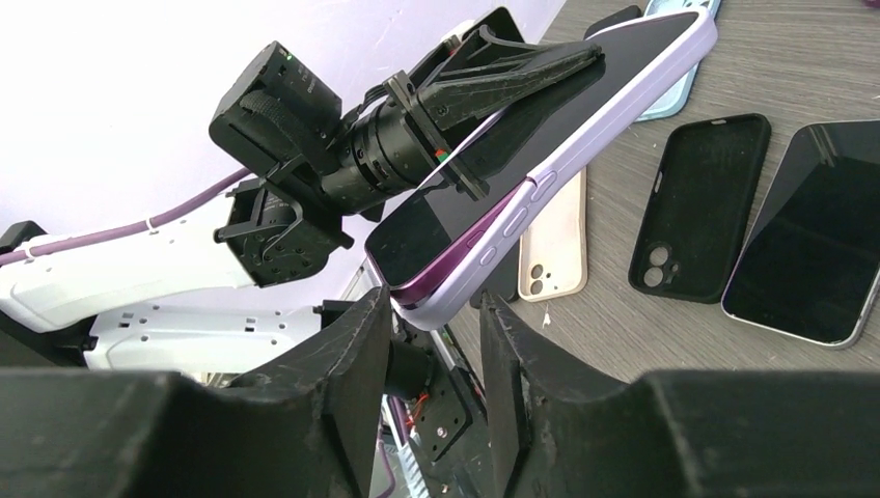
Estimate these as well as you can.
Q: Is the black phone case at pixel 694,222 less than 7 inches away from the gripper tips or not?
A: no
Q: Along the approach axis only, how far from the fingertips to the beige case at pixel 551,279 (inches)? Leave out the unit.
A: 6.9
Q: Determine if the beige case at pixel 551,279 is positioned left of the end effector.
A: no
